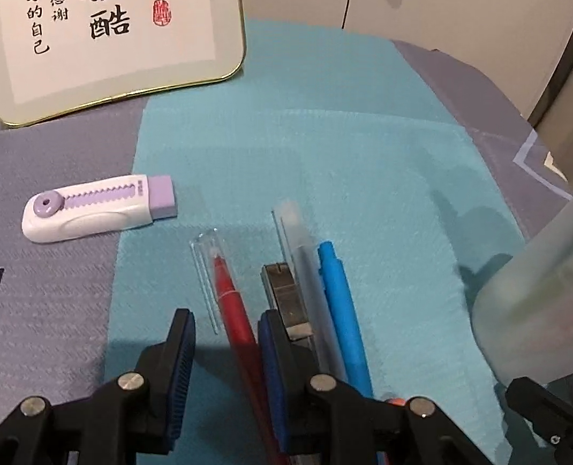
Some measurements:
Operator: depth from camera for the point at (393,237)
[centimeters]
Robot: around 16.4 centimeters
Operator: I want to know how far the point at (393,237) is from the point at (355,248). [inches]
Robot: around 1.0 inches
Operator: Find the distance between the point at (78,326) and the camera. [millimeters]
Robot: around 110 millimeters
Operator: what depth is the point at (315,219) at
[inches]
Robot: around 6.3 inches
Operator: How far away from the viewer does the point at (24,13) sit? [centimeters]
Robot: around 12.7 centimeters
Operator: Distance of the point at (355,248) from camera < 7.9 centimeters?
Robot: no
